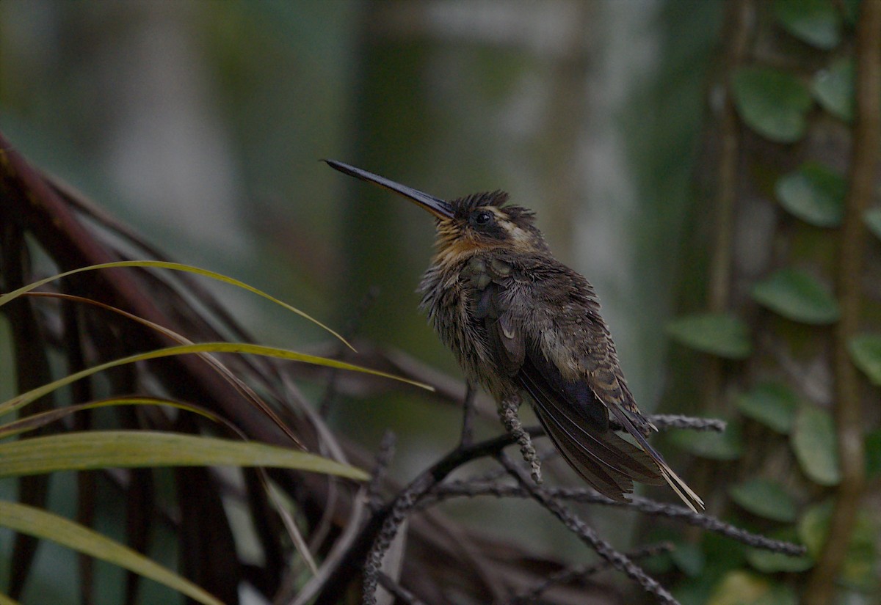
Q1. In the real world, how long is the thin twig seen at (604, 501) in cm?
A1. 7.6

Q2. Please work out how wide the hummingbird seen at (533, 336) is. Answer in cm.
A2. 3.5

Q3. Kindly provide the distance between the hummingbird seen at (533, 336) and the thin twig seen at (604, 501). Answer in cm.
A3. 4.7

